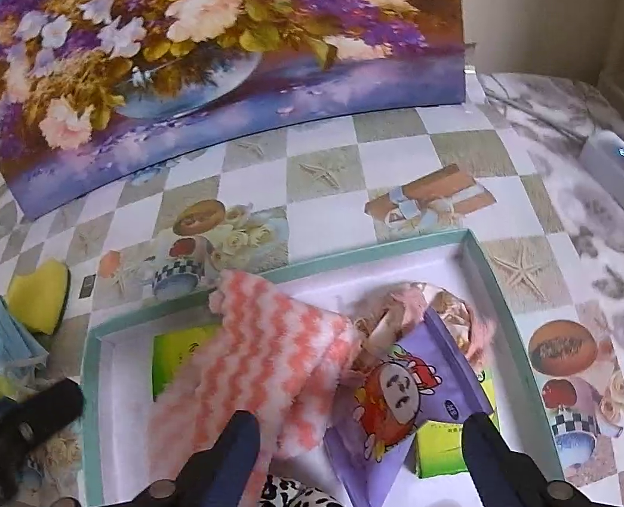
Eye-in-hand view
Quick one: depth of the point at [198, 183]? Give it in inches.
Answer: around 13.8 inches
Taking the point at [487, 335] as the closer one, how much farther is the point at [108, 114]? Give it in inches.
Answer: around 6.5 inches
Which is the more distant of the point at [60, 328] and the point at [550, 376]?
Answer: the point at [60, 328]
